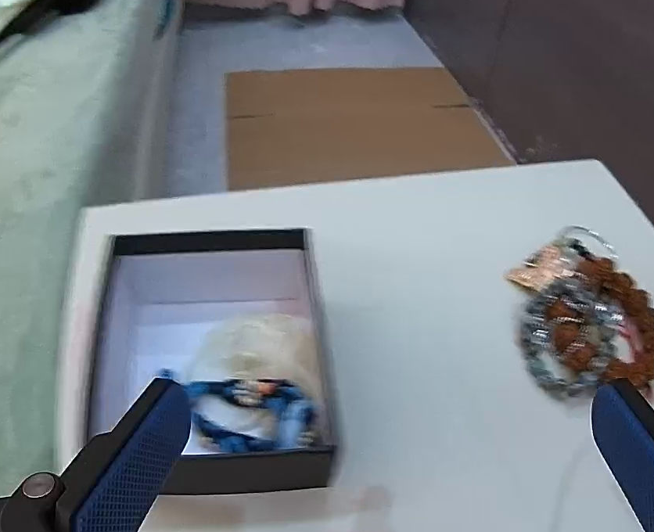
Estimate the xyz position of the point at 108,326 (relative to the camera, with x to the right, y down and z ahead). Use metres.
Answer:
(-0.105, 0.029, 0.213)

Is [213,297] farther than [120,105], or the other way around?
[120,105]

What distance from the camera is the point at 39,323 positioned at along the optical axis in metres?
0.264

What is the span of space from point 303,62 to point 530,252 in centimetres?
122.6

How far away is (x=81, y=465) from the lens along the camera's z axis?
0.244ft

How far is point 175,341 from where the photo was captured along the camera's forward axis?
25.7cm

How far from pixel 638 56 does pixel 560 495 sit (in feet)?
2.543

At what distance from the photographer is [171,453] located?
96 mm

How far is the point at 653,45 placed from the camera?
0.608m

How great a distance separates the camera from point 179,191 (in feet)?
3.214

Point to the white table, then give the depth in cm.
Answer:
(424, 480), 21.7 cm

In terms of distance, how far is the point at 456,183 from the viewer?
1.175ft

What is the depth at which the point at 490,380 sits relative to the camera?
0.254 meters

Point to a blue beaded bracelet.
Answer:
(252, 406)

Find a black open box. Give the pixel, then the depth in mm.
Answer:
(127,316), 245 mm

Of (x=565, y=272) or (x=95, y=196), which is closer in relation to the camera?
(x=565, y=272)

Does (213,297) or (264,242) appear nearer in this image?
(264,242)

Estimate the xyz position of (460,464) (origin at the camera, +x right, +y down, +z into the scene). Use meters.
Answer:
(0.065, 0.101, 0.222)

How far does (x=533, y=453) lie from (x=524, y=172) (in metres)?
0.238

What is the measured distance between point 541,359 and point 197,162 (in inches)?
36.70
